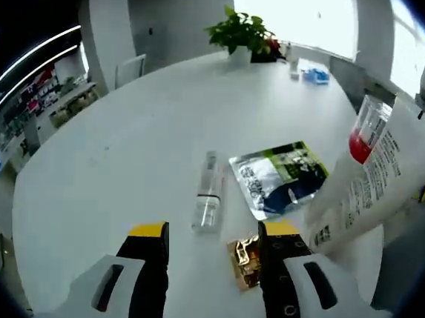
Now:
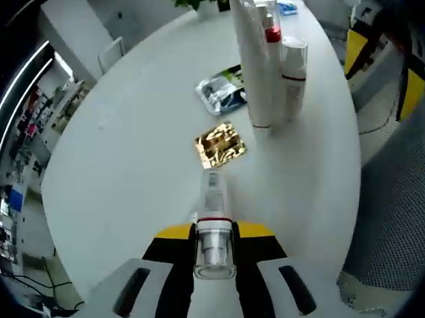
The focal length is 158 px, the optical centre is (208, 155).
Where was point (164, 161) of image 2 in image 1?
[179, 261]
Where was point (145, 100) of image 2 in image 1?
[159, 152]
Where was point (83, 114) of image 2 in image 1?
[80, 126]
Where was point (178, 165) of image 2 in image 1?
[200, 273]
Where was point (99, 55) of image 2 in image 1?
[118, 66]
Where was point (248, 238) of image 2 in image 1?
on the gripper
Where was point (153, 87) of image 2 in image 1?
[171, 137]
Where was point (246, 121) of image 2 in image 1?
hidden
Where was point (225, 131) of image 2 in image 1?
hidden
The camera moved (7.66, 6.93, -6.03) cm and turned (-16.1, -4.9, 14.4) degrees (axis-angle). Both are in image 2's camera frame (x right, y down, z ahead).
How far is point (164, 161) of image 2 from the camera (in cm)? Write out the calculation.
Match in image 1: (179, 261)
Lens distortion: too large to triangulate
Depth by eye ≈ 24.2 cm
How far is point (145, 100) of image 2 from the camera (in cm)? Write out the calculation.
Match in image 1: (159, 152)
Lens distortion: too large to triangulate
Depth by eye ≈ 35.4 cm
